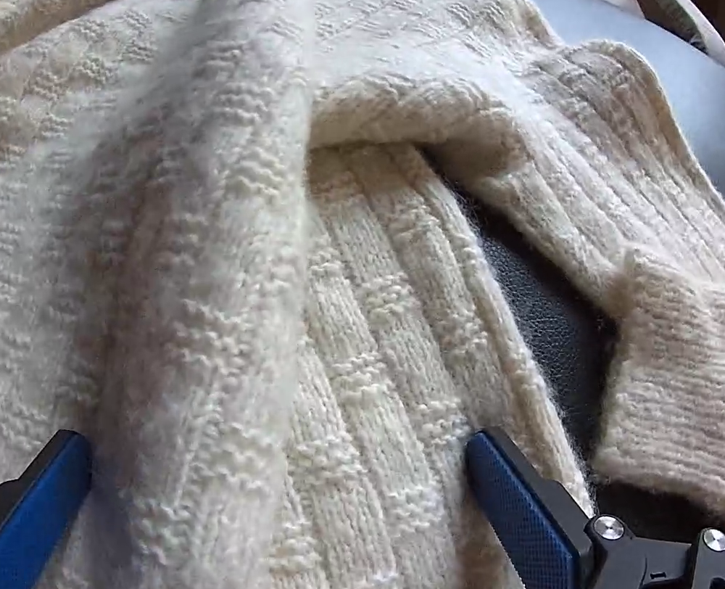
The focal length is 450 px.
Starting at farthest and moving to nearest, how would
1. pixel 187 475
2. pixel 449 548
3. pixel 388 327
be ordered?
pixel 388 327 > pixel 449 548 > pixel 187 475

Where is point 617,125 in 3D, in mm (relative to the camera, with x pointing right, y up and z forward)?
(111, 69, 159)

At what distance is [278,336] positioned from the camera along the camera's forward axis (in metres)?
0.088

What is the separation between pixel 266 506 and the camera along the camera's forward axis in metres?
0.078

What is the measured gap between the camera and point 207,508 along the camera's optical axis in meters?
0.072

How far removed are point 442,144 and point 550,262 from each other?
0.053 m

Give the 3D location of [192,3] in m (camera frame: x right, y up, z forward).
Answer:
(-0.074, 0.140, 0.170)

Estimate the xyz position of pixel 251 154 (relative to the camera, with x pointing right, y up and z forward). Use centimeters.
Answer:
(-2.4, 3.1, 9.4)

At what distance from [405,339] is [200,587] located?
0.079 metres

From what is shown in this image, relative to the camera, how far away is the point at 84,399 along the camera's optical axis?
10.0 centimetres

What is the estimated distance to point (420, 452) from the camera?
0.347 ft

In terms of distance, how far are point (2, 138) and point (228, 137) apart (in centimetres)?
11.9

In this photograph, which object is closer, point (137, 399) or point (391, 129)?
point (137, 399)

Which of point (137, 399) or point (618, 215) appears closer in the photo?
point (137, 399)

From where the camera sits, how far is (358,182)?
0.137m

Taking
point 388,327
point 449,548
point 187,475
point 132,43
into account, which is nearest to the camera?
point 187,475

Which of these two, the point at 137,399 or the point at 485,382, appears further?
the point at 485,382

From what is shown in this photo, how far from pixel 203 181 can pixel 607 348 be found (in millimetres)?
131

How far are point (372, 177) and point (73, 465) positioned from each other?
11.7 centimetres

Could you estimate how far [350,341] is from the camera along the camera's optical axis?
11.7 centimetres

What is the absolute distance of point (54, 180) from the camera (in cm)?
12.7

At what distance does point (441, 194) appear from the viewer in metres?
0.135

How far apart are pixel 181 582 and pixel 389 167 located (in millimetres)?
126
